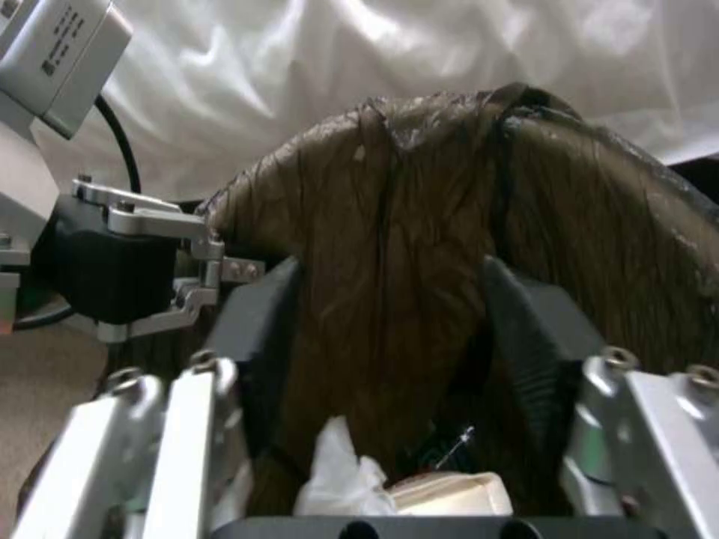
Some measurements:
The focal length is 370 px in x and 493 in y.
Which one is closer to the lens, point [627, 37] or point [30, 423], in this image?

Point [627, 37]

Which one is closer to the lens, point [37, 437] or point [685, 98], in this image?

Point [685, 98]

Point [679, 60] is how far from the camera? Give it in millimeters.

284 millimetres

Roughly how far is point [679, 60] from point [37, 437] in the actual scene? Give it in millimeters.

821 millimetres

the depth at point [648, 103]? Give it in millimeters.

301 millimetres

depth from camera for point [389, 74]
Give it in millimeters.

314 millimetres

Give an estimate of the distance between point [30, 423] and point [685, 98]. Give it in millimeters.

846 millimetres

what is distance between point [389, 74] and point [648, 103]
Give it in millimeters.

216 millimetres

